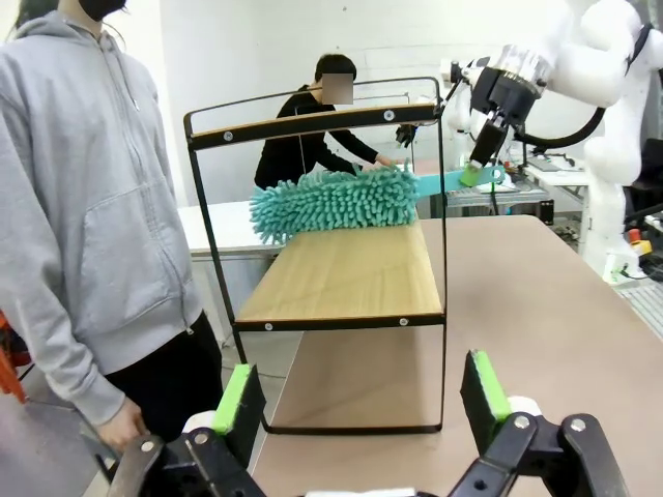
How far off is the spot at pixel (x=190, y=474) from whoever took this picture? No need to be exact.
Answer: Roughly 0.09 meters.
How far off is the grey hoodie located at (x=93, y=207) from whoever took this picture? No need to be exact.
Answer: Roughly 0.43 meters.
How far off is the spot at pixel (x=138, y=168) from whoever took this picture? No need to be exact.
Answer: Roughly 0.51 meters.
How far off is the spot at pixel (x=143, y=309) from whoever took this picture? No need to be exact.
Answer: Roughly 0.50 meters.
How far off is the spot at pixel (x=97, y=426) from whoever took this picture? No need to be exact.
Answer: Roughly 0.40 meters.
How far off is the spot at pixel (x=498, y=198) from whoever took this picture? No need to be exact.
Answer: Roughly 1.81 meters.
